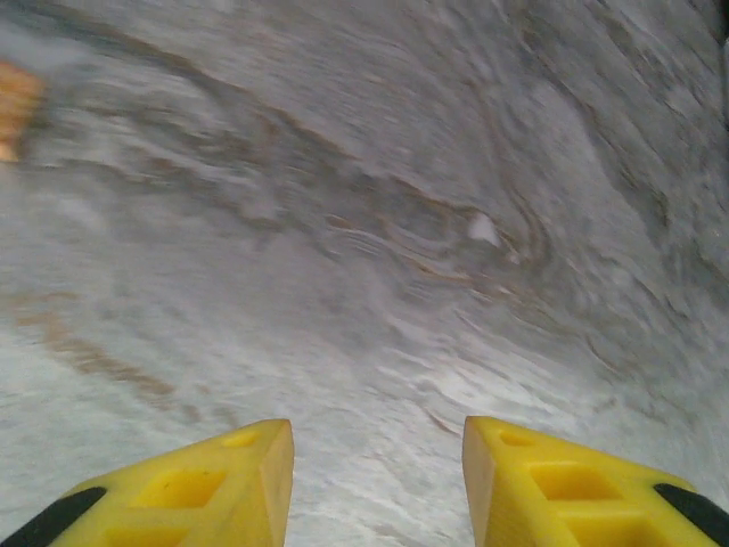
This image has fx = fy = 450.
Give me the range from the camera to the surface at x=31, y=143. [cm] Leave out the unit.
16.3

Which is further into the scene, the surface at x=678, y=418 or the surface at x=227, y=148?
surface at x=678, y=418

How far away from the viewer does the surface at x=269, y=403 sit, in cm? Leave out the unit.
19.2

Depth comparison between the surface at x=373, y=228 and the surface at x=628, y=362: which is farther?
surface at x=628, y=362

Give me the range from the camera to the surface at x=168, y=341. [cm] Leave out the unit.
17.6

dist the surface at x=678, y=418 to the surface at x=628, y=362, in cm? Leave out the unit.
7.2

